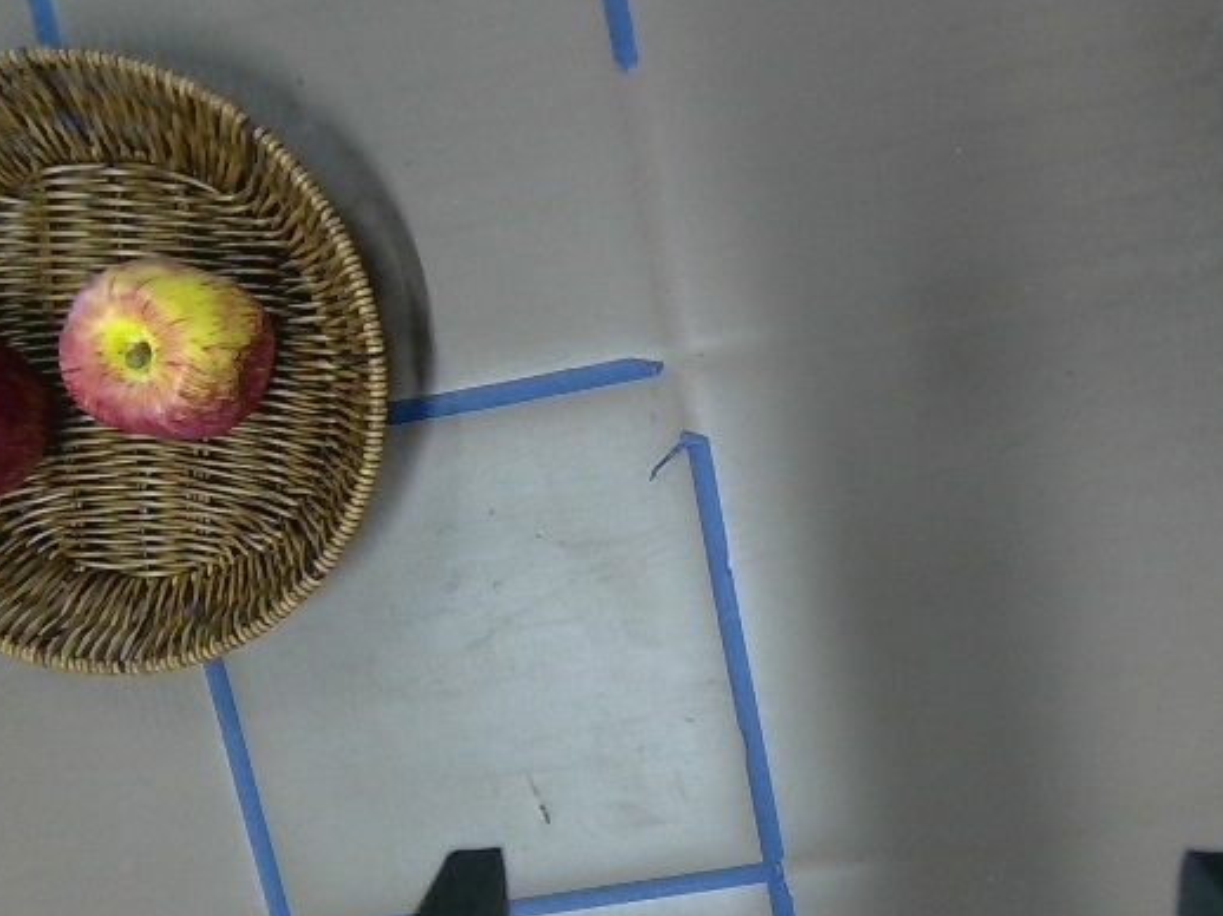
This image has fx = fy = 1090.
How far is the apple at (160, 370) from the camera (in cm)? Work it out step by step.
Real size ≈ 6.6 cm
Edges: (143, 432), (190, 268)
Size in the image = √((190 - 143)² + (432 - 268)²) = 171 px
Depth = focal length × real size / size in the image = 1090 × 6.6 / 171 = 42.1 cm
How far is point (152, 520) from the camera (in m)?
0.49
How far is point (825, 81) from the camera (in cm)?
45.0
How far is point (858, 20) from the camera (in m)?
0.45
